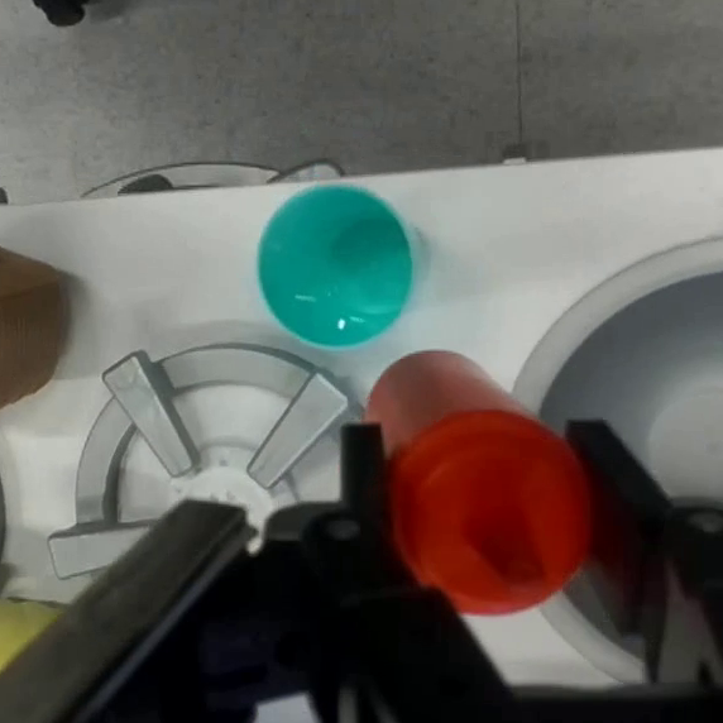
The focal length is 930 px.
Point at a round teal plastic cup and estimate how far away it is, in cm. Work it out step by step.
Location: (336, 267)
Edges: (335, 183), (335, 349)
Size in pixels = 349 − 183 = 166 px
Physical size ≈ 5.1 cm
Distance from the camera = focal length × physical size ÷ size in pixels = 930 × 5.1 ÷ 166 = 28.6 cm
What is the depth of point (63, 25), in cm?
81.3
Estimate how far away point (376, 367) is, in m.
0.339
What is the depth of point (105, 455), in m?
0.367
